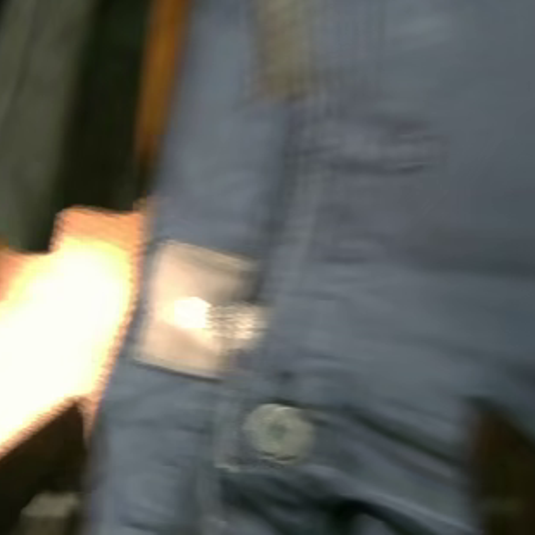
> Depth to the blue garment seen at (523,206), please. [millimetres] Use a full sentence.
The range from the camera to the blue garment seen at (523,206) is 186 mm.
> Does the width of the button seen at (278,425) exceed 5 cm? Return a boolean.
False
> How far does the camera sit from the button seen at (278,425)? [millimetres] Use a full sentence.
The range from the camera to the button seen at (278,425) is 194 mm.
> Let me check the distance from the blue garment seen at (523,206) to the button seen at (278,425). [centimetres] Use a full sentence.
The button seen at (278,425) lies at a distance from the blue garment seen at (523,206) of about 11.2 cm.
